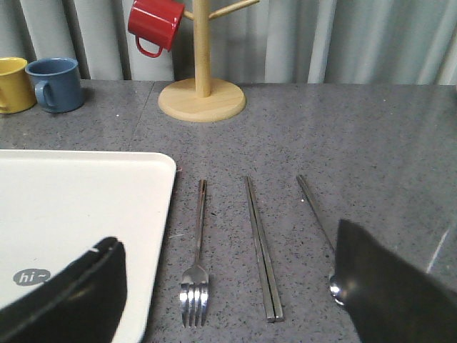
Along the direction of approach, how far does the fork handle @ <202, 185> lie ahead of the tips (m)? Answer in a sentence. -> The remaining forward travel before the fingers are even with the fork handle @ <202, 185> is 0.290 meters.
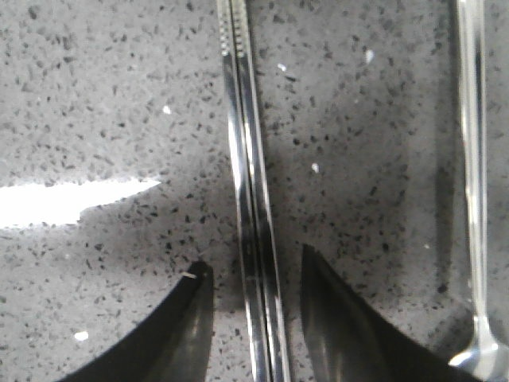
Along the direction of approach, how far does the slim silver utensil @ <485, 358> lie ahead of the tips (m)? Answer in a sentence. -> The remaining forward travel before the fingers are even with the slim silver utensil @ <485, 358> is 0.015 meters.
